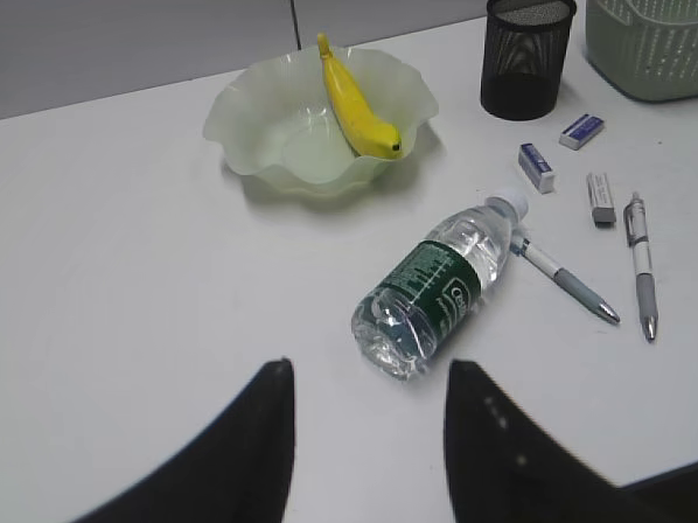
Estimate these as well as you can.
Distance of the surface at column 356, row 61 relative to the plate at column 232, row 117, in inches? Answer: about 5.6 inches
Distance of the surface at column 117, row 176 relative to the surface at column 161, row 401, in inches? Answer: about 10.7 inches
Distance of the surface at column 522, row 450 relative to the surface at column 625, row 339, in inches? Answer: about 14.2 inches
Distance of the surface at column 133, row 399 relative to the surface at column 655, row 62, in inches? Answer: about 21.1 inches
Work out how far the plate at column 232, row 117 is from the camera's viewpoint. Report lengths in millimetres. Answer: about 559 millimetres
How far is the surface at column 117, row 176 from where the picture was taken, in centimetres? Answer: about 57.7 centimetres
